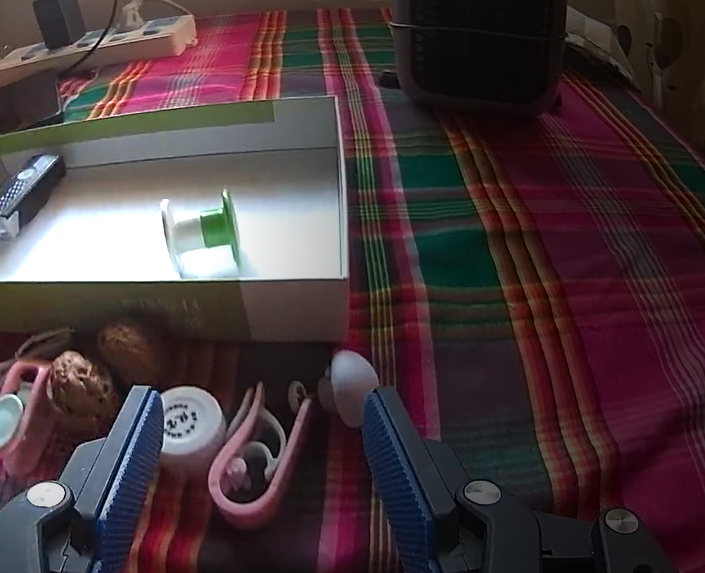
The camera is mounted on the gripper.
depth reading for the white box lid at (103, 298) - 6.7 inches
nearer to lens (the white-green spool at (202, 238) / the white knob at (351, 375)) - the white knob
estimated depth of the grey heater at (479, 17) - 10.7 inches
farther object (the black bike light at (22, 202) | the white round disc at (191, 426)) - the black bike light
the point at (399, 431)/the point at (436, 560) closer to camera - the point at (436, 560)
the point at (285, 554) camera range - 5.3 inches
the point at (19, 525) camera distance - 2.3 inches
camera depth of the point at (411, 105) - 13.2 inches
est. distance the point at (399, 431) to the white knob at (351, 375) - 2.3 inches
